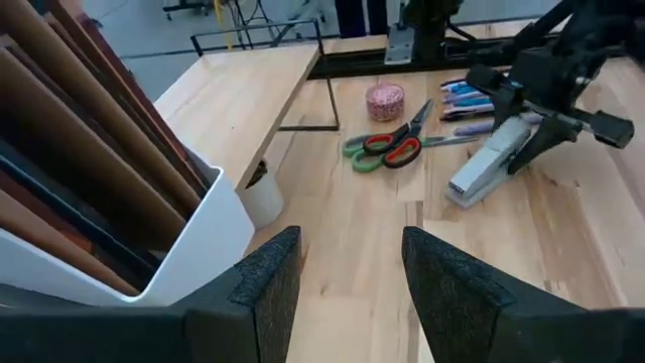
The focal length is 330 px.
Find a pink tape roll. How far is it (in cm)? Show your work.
Location: (386, 95)
Edges: (367, 102), (403, 102)
Size in the image = 403 − 367 = 36 px
Real size ≈ 5.7 cm
Depth = focal length × real size / size in the image = 330 × 5.7 / 36 = 52.2 cm
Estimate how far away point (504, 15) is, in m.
2.324
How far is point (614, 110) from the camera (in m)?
0.454
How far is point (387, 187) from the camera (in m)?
0.444
